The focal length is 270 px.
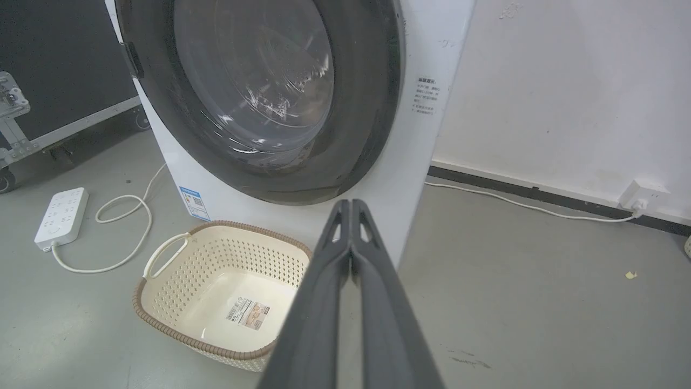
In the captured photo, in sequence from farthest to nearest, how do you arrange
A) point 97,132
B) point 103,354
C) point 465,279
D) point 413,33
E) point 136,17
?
point 97,132
point 465,279
point 103,354
point 136,17
point 413,33

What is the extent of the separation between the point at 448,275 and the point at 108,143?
1.471 meters

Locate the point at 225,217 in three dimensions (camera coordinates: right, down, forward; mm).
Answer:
(-316, 65, 699)

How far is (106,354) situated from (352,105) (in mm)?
682

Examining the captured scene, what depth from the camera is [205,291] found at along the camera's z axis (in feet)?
2.006

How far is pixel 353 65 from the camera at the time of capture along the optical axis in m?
0.315

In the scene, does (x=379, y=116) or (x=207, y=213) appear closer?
(x=379, y=116)

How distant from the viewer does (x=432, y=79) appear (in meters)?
0.332

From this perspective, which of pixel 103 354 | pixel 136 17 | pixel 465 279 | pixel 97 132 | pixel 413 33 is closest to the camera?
pixel 413 33

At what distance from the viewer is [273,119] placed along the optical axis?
0.500m

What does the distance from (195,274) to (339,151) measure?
0.459 meters

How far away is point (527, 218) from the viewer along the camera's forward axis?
864 millimetres

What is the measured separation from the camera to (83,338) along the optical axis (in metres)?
0.523

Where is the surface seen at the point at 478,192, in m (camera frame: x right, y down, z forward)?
(0.485, -0.001, 0.951)

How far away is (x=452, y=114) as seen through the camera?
86.4 cm

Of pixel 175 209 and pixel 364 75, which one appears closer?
pixel 364 75

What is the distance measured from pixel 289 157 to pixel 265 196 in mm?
108

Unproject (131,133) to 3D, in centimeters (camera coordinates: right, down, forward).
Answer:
(-100.6, -28.1, 121.8)

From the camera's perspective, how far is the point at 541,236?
0.802 m

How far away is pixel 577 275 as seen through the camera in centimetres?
69.3

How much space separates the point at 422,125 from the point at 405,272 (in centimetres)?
44.3

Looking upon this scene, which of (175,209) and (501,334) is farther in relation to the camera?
(175,209)

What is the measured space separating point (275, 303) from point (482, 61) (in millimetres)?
855
